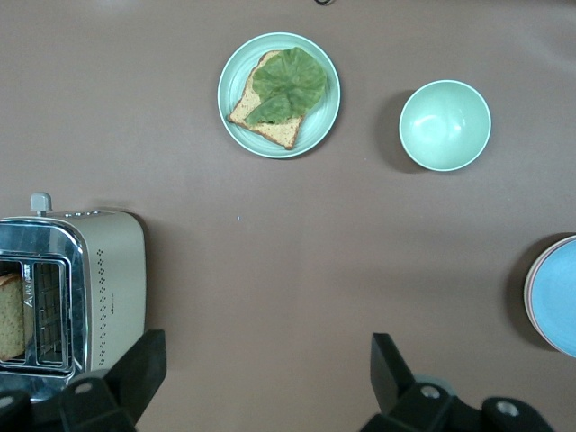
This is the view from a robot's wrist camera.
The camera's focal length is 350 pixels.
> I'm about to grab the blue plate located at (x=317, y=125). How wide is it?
198 millimetres
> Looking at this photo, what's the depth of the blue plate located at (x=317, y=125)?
573 millimetres
